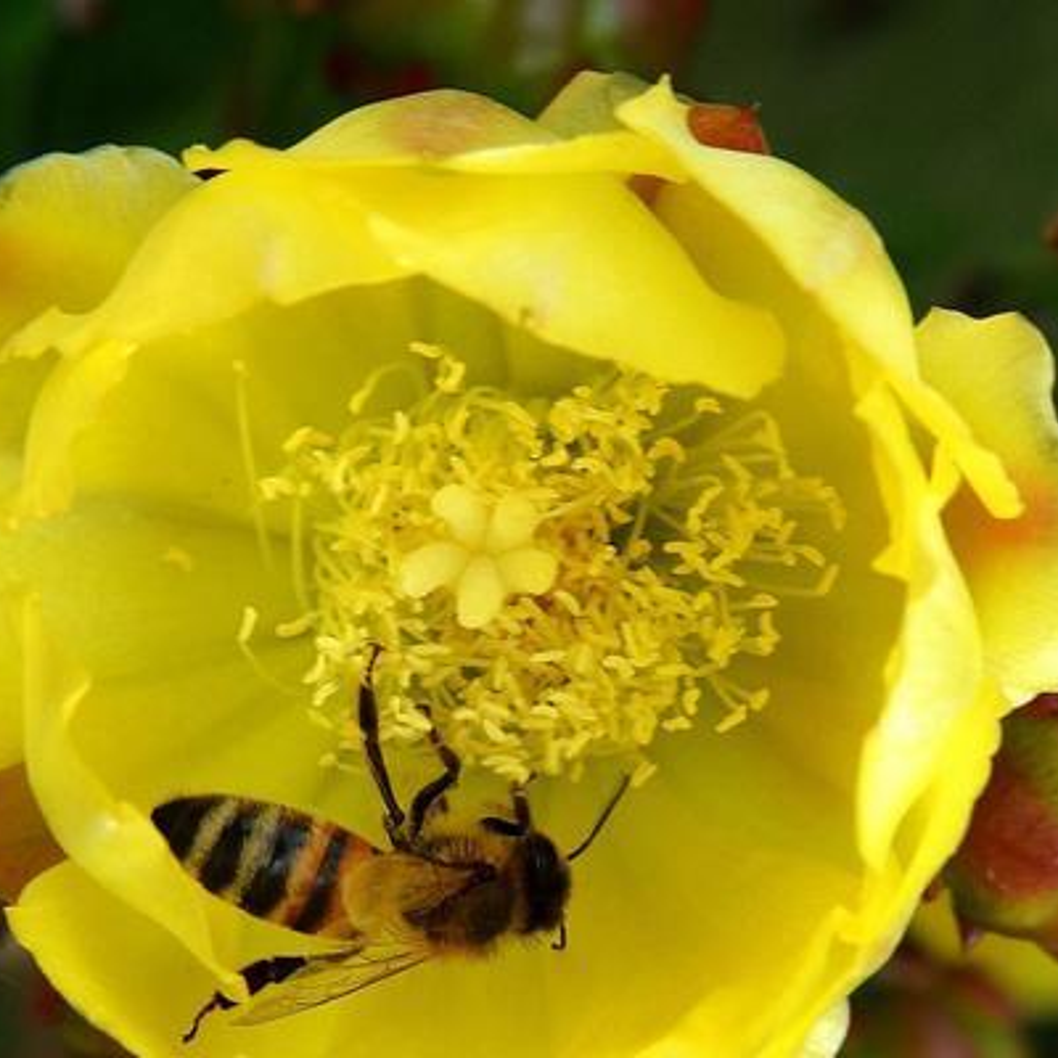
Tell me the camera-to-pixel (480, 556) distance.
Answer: 16.8 centimetres
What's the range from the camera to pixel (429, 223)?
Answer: 15.3 centimetres
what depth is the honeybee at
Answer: 16.3 centimetres
